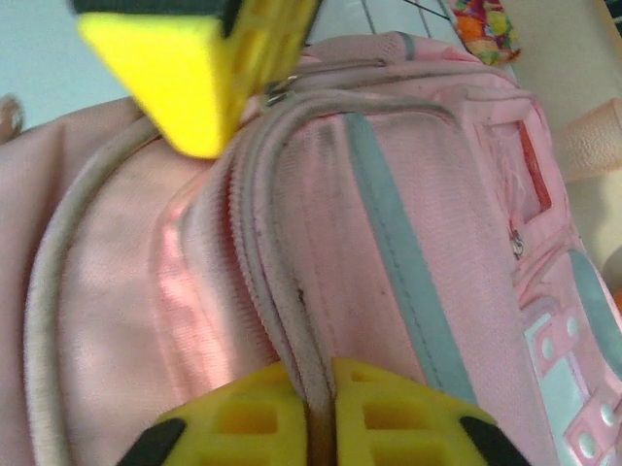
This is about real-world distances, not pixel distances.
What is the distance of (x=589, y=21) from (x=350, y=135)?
1.946ft

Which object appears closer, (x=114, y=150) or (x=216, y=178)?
(x=216, y=178)

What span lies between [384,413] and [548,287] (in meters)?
0.214

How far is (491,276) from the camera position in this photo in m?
0.145

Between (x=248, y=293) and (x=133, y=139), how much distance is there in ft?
0.211

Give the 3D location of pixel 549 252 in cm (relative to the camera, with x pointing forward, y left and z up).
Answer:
(24.9, -15.6, -1.0)

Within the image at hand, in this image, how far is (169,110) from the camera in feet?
0.311

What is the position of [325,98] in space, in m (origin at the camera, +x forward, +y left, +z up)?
(0.104, -0.004, 0.038)

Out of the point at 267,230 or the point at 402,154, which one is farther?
the point at 402,154

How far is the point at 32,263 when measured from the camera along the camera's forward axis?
106mm

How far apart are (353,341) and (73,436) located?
75mm

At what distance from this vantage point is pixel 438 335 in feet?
0.359

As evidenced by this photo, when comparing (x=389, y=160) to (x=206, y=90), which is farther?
(x=389, y=160)

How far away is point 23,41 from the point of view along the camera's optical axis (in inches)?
7.10

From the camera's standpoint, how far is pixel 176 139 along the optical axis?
0.346ft

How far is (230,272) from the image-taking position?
84mm

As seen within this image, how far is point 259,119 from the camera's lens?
0.095m
